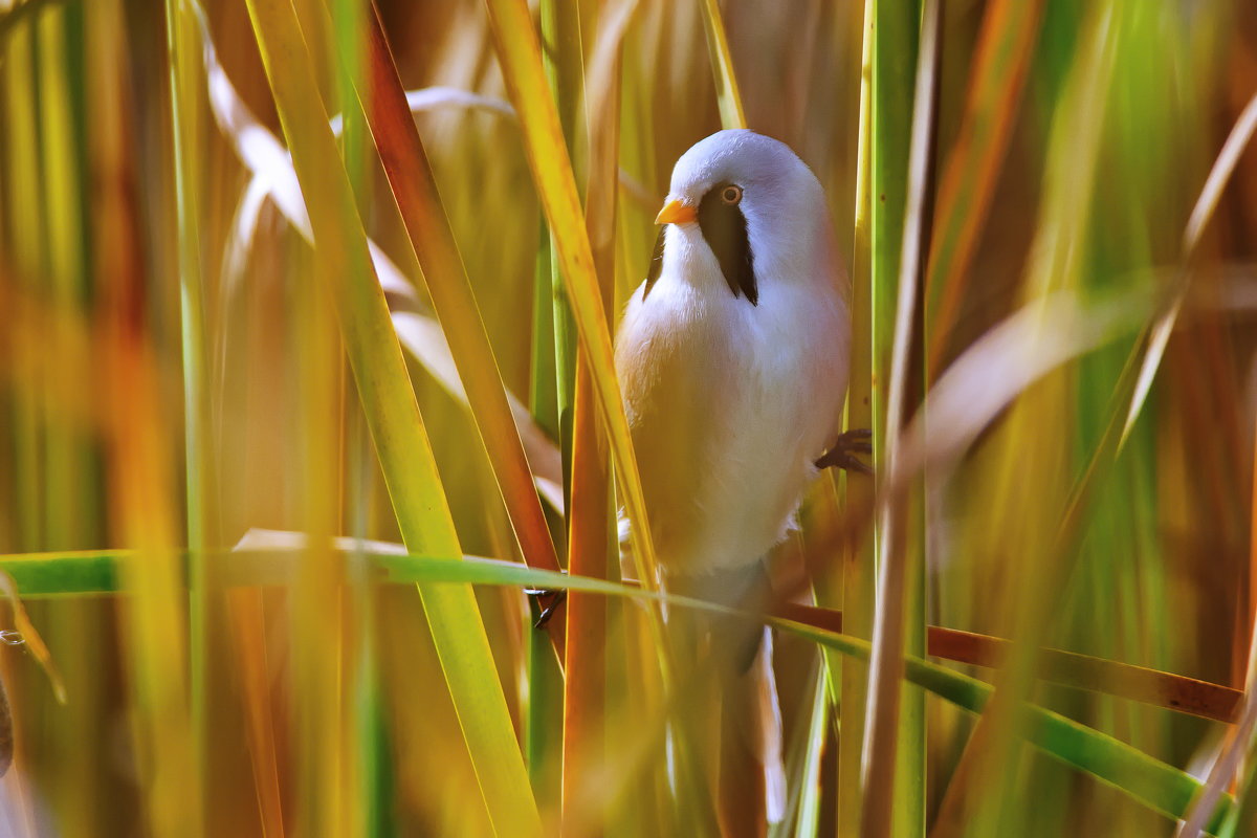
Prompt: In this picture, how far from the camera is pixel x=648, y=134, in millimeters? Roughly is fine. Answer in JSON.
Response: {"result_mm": 229}

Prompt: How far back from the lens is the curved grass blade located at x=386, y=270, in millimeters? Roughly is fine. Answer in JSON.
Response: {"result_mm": 234}

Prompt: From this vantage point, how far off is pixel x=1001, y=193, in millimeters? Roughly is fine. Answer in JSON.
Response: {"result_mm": 224}

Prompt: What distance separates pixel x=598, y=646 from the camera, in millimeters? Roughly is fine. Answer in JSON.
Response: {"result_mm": 210}

